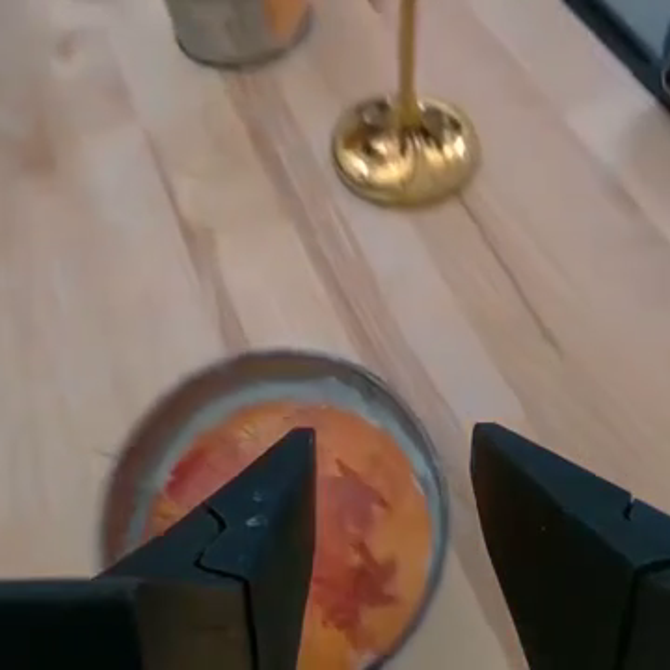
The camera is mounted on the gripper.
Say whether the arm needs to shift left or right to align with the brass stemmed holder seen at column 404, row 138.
right
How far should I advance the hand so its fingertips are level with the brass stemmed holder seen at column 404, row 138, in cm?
about 19.3 cm
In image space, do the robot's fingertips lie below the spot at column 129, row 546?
no
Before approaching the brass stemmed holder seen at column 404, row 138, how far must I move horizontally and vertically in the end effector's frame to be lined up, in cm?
2.2 cm to the right; 4.8 cm up
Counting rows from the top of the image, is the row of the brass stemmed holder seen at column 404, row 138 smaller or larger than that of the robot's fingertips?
smaller
